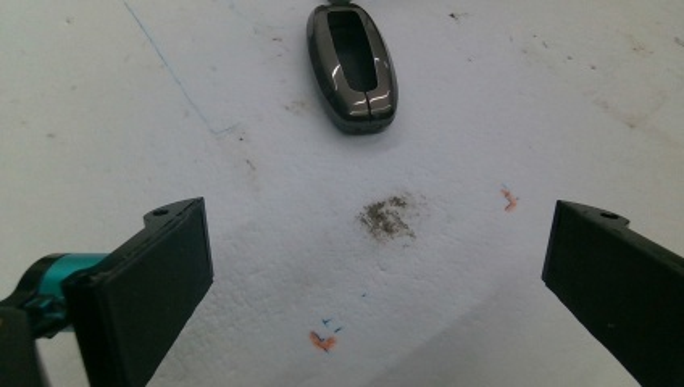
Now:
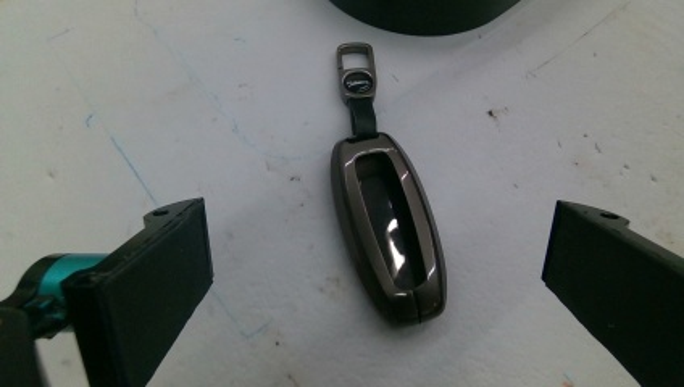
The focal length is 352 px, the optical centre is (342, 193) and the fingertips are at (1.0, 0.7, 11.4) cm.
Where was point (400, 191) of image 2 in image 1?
[364, 34]
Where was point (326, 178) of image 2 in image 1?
[303, 40]
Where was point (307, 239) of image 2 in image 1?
[280, 76]
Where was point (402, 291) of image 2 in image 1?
[356, 96]
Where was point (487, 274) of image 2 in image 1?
[438, 112]
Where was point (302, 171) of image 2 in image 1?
[283, 35]
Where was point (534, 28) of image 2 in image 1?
out of view
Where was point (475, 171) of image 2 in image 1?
[434, 48]
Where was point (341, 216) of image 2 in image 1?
[313, 62]
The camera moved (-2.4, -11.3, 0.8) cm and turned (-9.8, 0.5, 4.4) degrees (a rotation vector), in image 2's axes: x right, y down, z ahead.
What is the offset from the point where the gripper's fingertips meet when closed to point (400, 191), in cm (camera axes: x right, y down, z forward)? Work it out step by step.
In image 1: (364, 34)
Lens distortion: small
With the camera's turn undone = (364, 34) rotated by (9.8, -0.5, -4.4) degrees = (347, -47)
Disparity in y = -47 − 191 = -238 px
Pixels from centre = -47 − 193 = -240 px
Depth = (focal length × move down − pixels from centre × move ahead) / disparity = (352 × (-11.3) − (-240) × 0.8) / (-238) = (-3977.6 − (-192)) / (-238) = -3785.6 / (-238) = 15.9 cm
Right of the camera = (x − centre x) × depth / focal length = (400 − 342) × 15.9 / 352 = 2.6 cm
Down from the camera = (y − centre y) × depth / focal length = (191 − 193) × 15.9 / 352 = -0.1 cm
Offset = (right, down, depth) − fingertips = (2.6, -0.1, 15.9) − (1.0, 0.7, 11.4) = (1.6, -0.8, 4.5) cm
Would the fingertips close on that exact spot? no
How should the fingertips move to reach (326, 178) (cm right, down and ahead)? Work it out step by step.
In image 1: (303, 40)
Lens distortion: small
With the camera's turn undone = (303, 40) rotated by (9.8, -0.5, -4.4) degrees = (281, -34)
Disparity in y = -34 − 178 = -212 px
Pixels from centre = -34 − 193 = -227 px
Depth = (focal length × move down − pixels from centre × move ahead) / disparity = (352 × (-11.3) − (-227) × 0.8) / (-212) = (-3977.6 − (-181.6)) / (-212) = -3796 / (-212) = 17.9 cm
Right of the camera = (x − centre x) × depth / focal length = (326 − 342) × 17.9 / 352 = -0.8 cm
Down from the camera = (y − centre y) × depth / focal length = (178 − 193) × 17.9 / 352 = -0.8 cm
Offset = (right, down, depth) − fingertips = (-0.8, -0.8, 17.9) − (1.0, 0.7, 11.4) = (-1.8, -1.5, 6.5) cm
Would the fingertips close on that exact spot? no
